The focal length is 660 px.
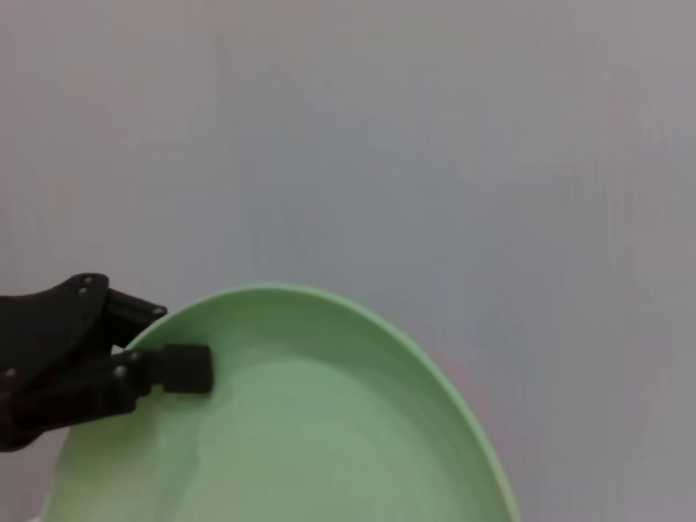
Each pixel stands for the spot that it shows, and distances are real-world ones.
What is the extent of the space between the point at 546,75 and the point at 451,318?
0.179 metres

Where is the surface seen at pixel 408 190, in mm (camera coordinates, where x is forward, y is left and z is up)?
(481, -39, 52)

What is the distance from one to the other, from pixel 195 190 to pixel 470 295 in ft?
0.843

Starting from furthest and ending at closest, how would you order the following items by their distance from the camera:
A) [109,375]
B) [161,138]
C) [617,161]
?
[161,138], [617,161], [109,375]

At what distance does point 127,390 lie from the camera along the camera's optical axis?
283 millimetres

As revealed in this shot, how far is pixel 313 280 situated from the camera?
1.758 feet

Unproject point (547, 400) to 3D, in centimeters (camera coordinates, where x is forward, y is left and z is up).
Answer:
(46.2, -13.4, -9.7)

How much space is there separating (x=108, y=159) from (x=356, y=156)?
255mm

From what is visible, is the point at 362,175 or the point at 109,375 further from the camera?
the point at 362,175

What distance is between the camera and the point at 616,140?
408 millimetres

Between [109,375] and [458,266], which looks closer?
[109,375]

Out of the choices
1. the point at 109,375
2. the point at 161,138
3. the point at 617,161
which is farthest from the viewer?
the point at 161,138

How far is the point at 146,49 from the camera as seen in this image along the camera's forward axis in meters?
0.557

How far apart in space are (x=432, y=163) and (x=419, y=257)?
6.9cm

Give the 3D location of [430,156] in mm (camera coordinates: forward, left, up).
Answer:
(468, -53, 76)

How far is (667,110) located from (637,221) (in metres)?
0.068

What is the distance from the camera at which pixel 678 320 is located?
41.0 cm

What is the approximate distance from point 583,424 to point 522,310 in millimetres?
87

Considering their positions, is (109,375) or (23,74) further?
(23,74)

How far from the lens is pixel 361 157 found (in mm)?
493

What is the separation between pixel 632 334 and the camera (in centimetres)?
42.5

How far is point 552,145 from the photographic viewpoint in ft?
1.400

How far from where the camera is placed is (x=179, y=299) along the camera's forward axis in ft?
1.986
